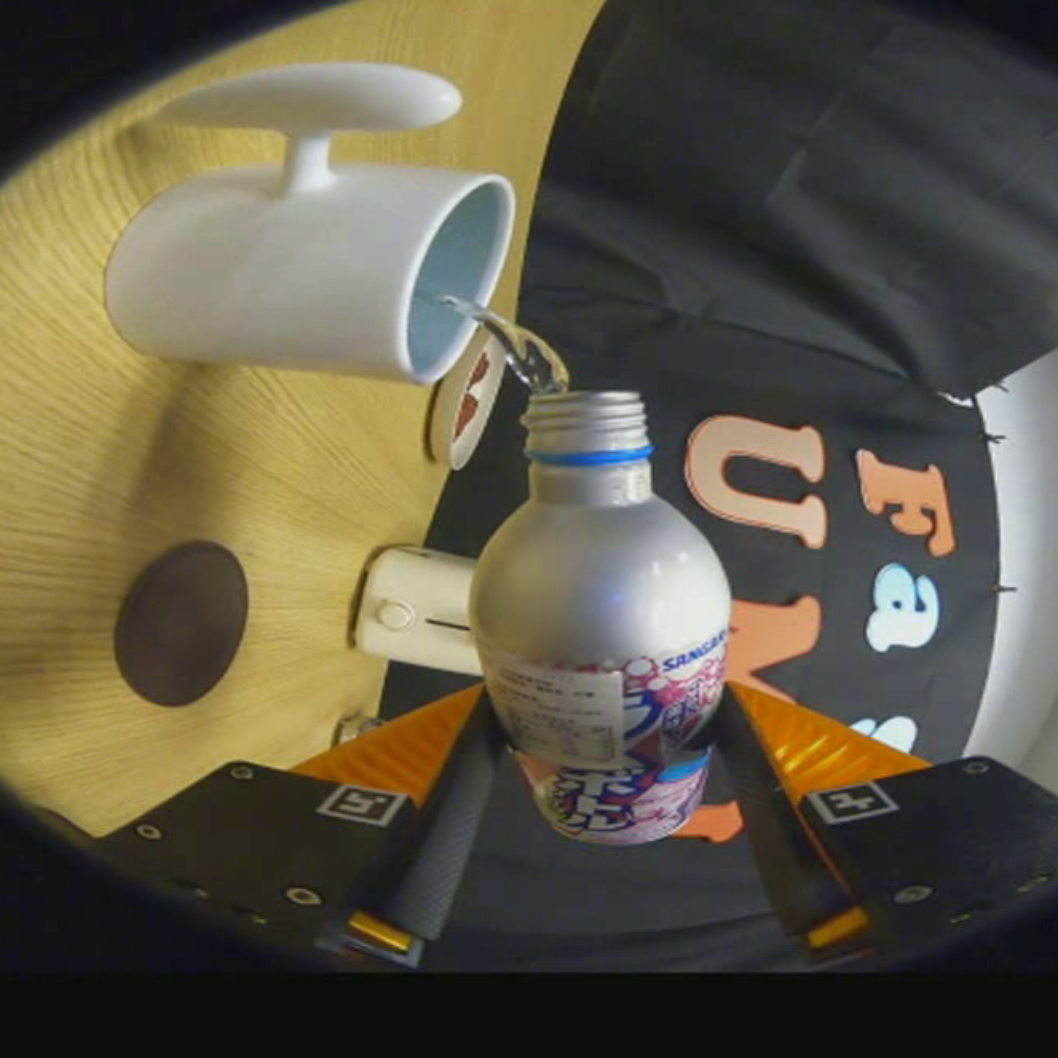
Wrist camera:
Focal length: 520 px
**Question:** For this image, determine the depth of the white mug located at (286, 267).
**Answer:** 7.5 cm

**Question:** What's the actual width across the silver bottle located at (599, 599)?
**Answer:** 5.7 cm

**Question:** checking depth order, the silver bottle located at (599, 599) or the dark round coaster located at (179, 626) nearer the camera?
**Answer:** the silver bottle

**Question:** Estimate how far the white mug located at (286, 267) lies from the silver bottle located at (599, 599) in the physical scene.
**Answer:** 9.6 cm

